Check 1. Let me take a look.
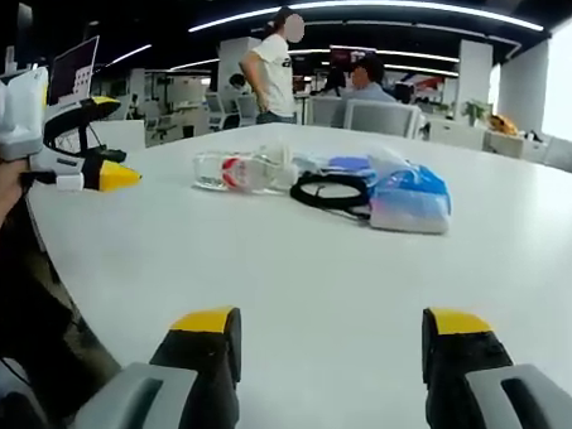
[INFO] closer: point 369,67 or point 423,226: Point 423,226
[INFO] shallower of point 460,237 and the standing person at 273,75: Point 460,237
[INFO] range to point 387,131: 166.1 cm
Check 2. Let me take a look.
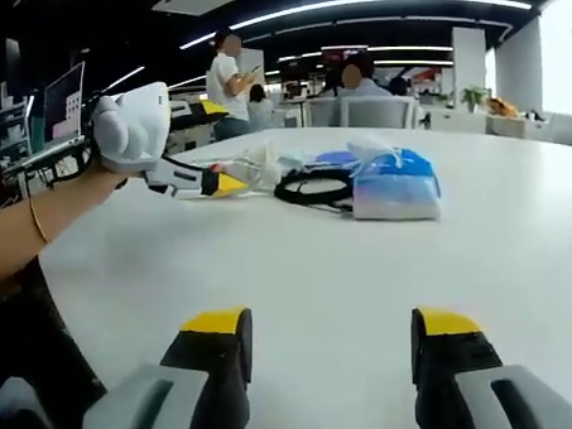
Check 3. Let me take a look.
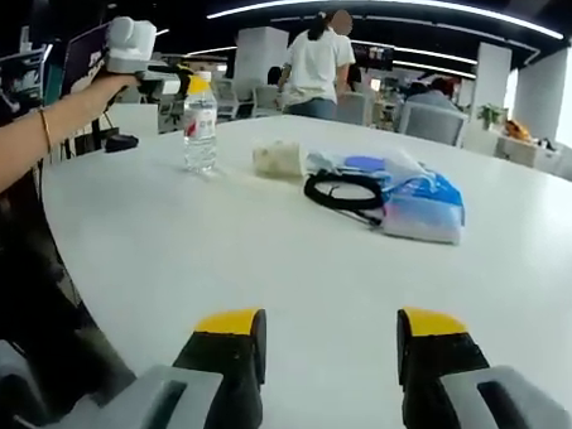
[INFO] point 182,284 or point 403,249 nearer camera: Point 182,284
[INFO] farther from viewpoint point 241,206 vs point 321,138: Point 321,138
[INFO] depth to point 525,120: 334.1 cm
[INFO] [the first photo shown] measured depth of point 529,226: 29.5 cm
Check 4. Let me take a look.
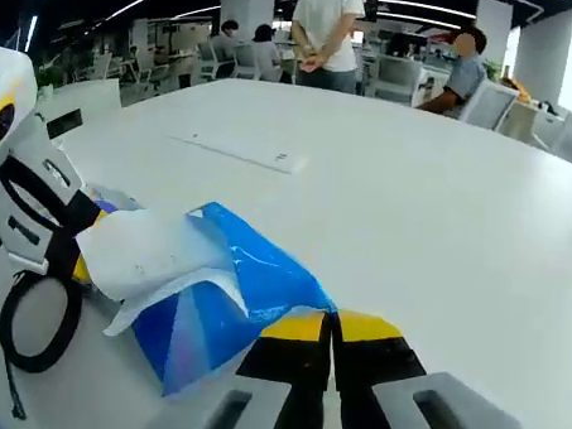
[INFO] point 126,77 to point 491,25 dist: 677.3 cm
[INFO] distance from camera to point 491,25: 260.2 cm
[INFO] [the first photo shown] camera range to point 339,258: 26.4 cm
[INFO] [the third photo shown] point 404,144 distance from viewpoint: 88.3 cm
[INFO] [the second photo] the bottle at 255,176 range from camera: 41.5 cm
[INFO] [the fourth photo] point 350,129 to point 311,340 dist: 51.9 cm
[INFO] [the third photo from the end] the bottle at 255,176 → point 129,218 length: 22.2 cm
